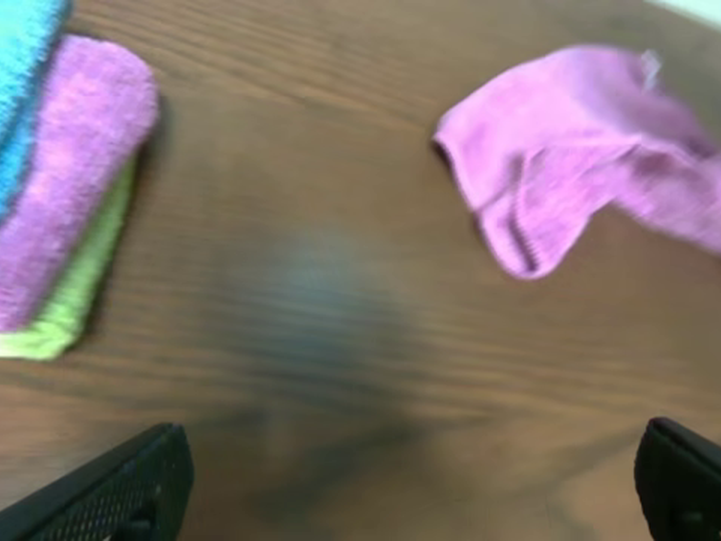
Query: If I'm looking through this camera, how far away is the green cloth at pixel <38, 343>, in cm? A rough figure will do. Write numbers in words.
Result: Sixteen centimetres.
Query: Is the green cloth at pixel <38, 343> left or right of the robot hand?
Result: Left.
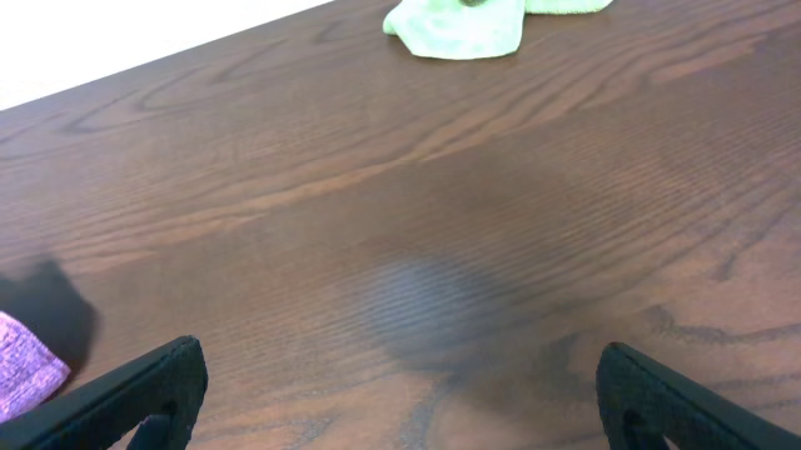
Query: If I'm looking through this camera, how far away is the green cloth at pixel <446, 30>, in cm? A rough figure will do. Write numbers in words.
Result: Forty-four centimetres.
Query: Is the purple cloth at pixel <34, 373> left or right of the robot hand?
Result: Left.
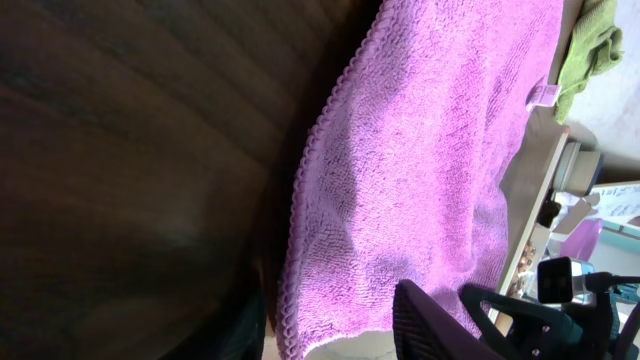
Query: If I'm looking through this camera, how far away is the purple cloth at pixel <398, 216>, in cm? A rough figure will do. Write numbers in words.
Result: Fourteen centimetres.
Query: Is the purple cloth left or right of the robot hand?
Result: Right.
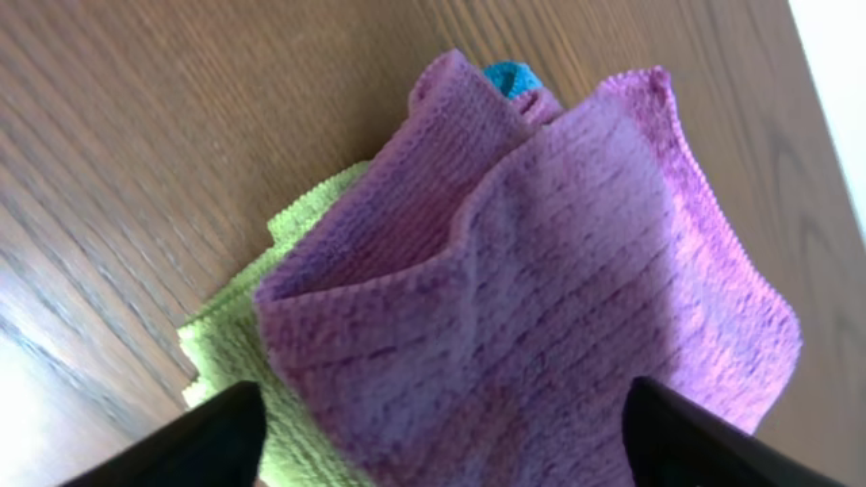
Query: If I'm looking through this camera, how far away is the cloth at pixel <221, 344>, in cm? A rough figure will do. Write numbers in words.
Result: Fourteen centimetres.
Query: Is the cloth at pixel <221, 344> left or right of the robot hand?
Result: Left.
